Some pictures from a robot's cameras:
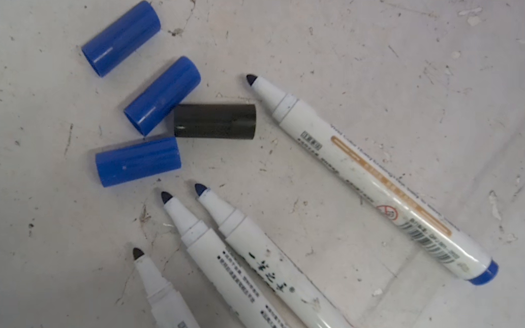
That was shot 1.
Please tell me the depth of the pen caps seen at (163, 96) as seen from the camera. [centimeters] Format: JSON {"result_cm": 14.2}
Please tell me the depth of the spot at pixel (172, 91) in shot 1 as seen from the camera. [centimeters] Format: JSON {"result_cm": 14.4}
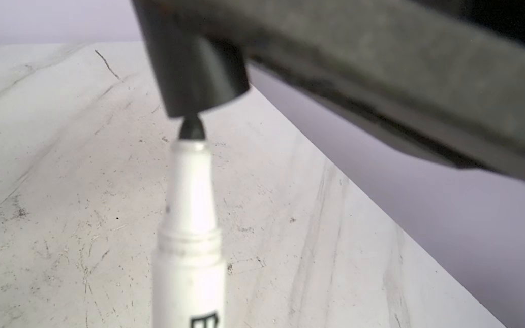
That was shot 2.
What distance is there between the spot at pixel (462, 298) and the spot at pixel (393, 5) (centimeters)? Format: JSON {"result_cm": 59.9}
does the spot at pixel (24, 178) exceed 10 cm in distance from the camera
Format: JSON {"result": true}
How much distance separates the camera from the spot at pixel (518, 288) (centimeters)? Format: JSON {"result_cm": 59.5}
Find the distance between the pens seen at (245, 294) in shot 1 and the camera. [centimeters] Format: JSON {"result_cm": 13.1}
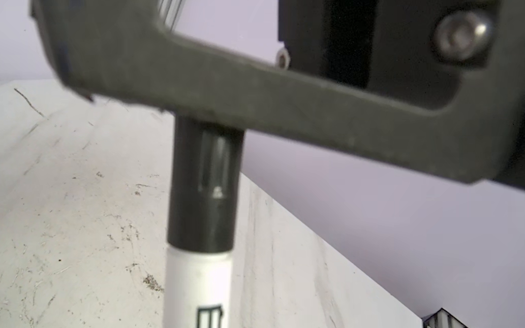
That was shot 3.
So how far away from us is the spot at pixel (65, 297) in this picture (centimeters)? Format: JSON {"result_cm": 27.3}
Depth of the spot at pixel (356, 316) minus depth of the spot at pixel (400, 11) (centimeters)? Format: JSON {"result_cm": 43.6}
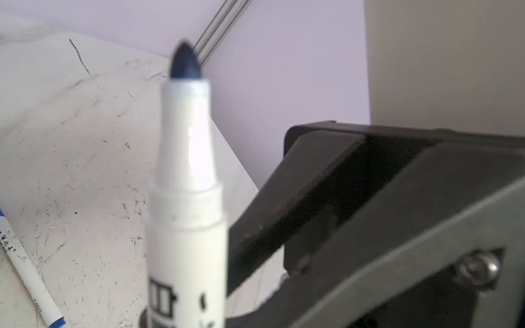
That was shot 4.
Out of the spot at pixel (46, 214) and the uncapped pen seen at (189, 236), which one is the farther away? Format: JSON {"result": "spot at pixel (46, 214)"}
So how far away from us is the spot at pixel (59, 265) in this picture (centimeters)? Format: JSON {"result_cm": 27.9}
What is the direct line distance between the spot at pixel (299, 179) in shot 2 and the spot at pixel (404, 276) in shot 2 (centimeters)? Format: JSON {"result_cm": 19.0}
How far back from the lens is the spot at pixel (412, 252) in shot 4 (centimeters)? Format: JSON {"result_cm": 6.9}
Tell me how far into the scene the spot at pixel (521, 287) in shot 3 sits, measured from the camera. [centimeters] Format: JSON {"result_cm": 62.6}
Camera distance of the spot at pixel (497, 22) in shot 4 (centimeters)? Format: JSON {"result_cm": 9.6}
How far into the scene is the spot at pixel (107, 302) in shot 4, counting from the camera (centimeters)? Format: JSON {"result_cm": 29.4}
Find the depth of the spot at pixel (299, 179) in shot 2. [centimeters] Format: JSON {"result_cm": 55.2}
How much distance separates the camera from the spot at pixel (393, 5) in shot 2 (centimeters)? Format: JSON {"result_cm": 4.6}
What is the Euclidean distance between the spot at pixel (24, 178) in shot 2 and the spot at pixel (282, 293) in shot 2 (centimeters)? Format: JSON {"result_cm": 29.6}
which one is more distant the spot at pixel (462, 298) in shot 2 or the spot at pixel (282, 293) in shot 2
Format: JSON {"result": "spot at pixel (462, 298) in shot 2"}
